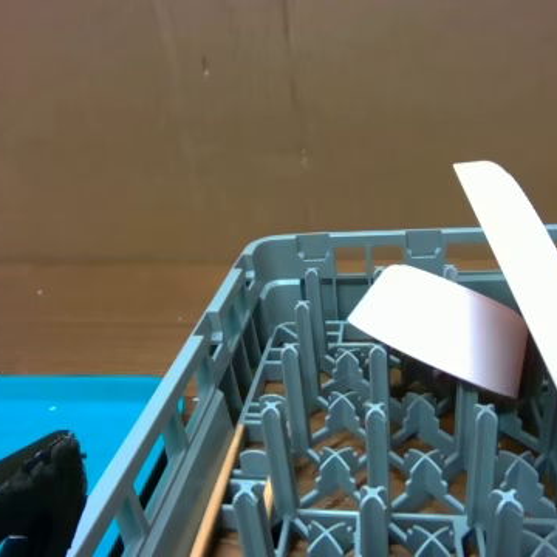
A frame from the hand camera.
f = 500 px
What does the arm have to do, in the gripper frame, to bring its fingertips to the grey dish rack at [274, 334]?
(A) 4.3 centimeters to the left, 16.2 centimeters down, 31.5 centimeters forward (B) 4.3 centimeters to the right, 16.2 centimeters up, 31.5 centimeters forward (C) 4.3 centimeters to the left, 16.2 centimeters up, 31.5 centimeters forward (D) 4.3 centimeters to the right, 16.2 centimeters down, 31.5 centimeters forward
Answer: (A)
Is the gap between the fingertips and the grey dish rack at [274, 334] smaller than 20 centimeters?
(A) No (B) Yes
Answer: (A)
